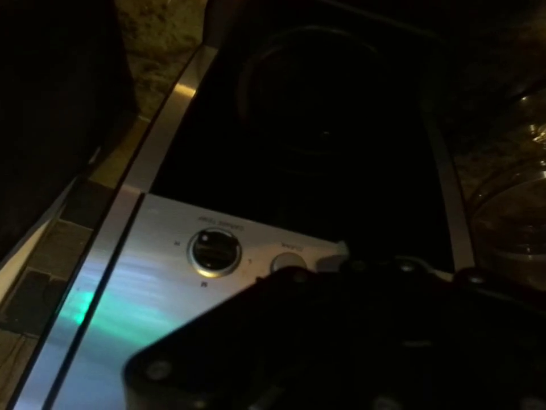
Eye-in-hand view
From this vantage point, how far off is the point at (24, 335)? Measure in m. 0.315 m
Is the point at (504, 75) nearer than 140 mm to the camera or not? no
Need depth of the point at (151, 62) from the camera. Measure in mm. 402 mm
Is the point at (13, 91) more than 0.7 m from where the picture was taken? no
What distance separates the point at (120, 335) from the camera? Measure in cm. 13.6 cm
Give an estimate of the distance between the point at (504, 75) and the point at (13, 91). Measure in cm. 38.4 cm
